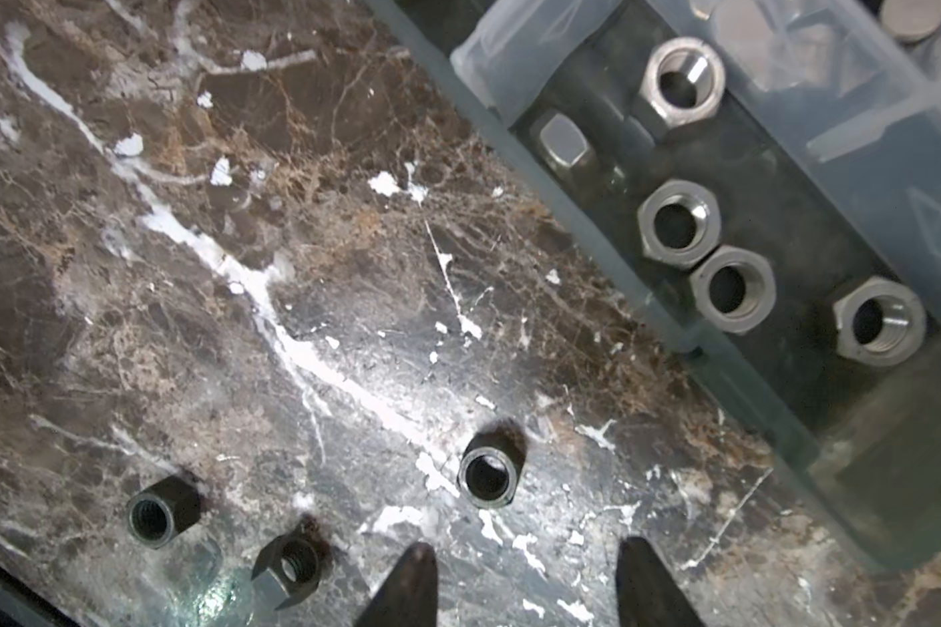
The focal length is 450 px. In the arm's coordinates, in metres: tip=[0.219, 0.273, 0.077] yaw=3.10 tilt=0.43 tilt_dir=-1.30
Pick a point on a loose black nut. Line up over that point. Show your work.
Loose black nut: pixel (513, 453)
Going straight down, the gripper lands at: (549, 448)
Gap right in the image ≈ -0.012 m
Gap up in the image ≈ 0.001 m
Image right, in the arm's axes = (cos(yaw), sin(yaw)) = (cos(3.10), sin(3.10)) = (-0.999, 0.042)
Image up, in the arm's axes = (-sin(yaw), cos(yaw)) = (-0.042, -0.999)
Move = gap right * image right + gap up * image up = -0.012 * (-0.999, 0.042) + 0.001 * (-0.042, -0.999) = (0.012, -0.002) m
Target = tip + move = (0.219, 0.273) + (0.012, -0.002) = (0.231, 0.271) m
Distance to move = sqrt(0.012^2 + (-0.002)^2) = 0.012 m
Lined up before moving (within 0.02 m)? 0.012 < 0.02, so yes
